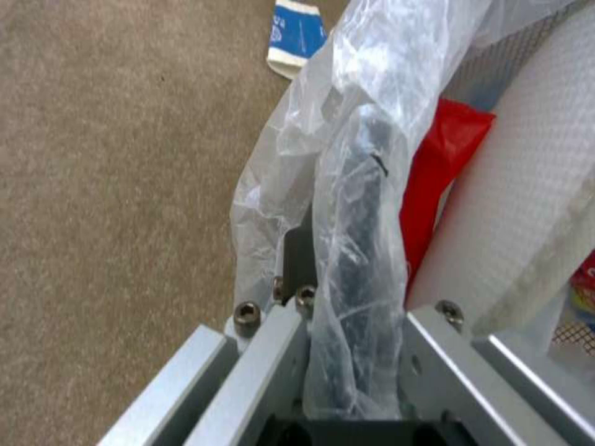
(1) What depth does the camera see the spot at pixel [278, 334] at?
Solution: Around 8.3 centimeters.
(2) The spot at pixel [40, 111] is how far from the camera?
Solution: Around 33.6 centimeters.
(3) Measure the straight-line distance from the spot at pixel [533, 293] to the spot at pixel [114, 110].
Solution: Around 42.0 centimeters.
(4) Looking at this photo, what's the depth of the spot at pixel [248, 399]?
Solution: Around 6.5 centimeters.
